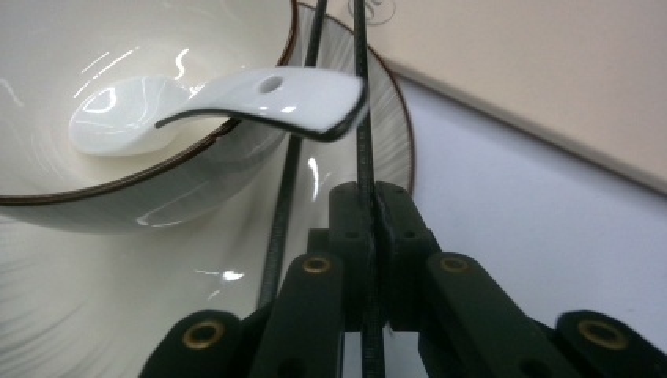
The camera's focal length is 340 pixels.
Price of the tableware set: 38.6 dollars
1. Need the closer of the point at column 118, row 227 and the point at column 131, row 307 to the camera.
the point at column 118, row 227
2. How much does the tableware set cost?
The tableware set costs 38.6 dollars.
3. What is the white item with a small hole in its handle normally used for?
Eating soup or other food
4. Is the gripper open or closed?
Closed
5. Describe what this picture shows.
A black gripper is in front of a white bowl with a spoon in it, on a plate with two thin dark sticks, next to a flat beige object on a white surface.
